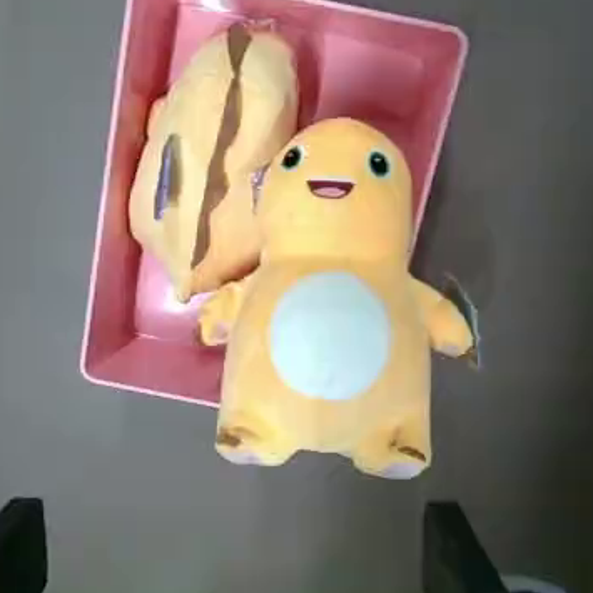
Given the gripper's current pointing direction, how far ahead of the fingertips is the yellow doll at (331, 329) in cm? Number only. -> 25.5
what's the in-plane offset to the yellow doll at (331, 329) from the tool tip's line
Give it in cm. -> 4.0 to the right, 0.1 up
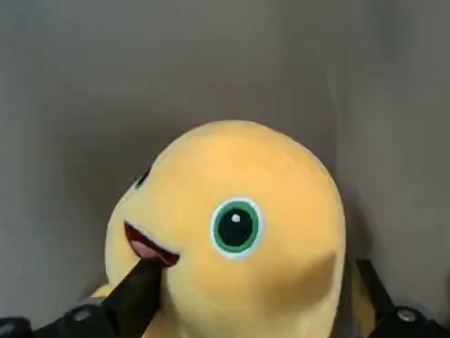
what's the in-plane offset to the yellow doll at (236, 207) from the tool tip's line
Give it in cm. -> 0.7 to the left, 3.3 up
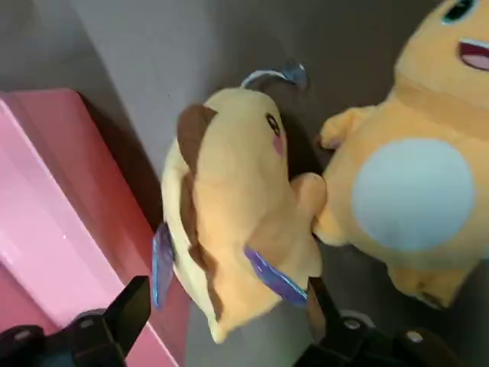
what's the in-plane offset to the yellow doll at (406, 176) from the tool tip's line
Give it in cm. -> 12.4 to the right, 5.1 up
